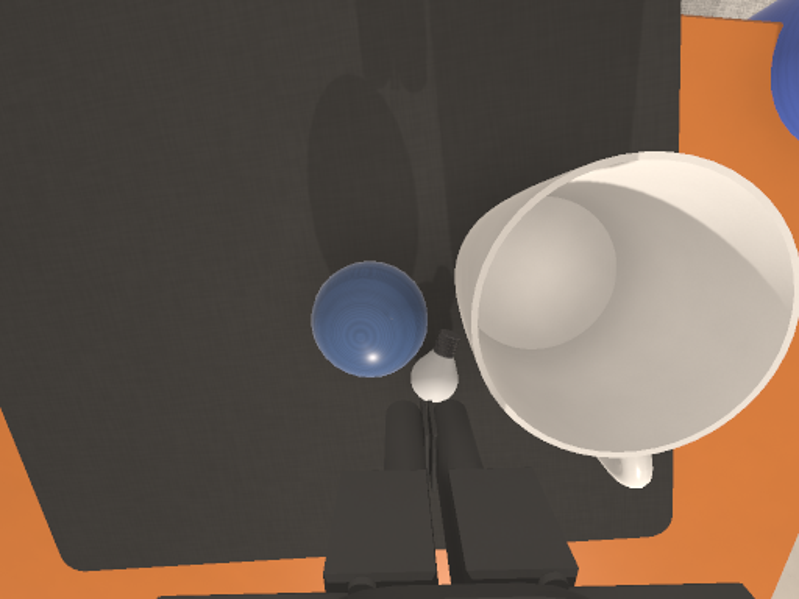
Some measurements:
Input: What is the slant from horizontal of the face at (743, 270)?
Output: approx. 89 degrees
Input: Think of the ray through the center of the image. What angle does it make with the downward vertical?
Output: approx. 13 degrees
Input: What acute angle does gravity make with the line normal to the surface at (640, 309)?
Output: approx. 87 degrees
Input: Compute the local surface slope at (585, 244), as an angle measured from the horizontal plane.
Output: approx. 0 degrees
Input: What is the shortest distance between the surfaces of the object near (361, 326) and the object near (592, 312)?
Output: approx. 1.5 centimeters
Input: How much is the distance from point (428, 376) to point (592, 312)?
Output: approx. 9.6 centimeters
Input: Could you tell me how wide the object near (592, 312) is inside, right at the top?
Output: approx. 8.9 centimeters
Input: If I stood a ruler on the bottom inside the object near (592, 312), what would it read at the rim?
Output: approx. 8.7 centimeters
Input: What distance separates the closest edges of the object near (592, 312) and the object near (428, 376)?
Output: approx. 0.7 centimeters
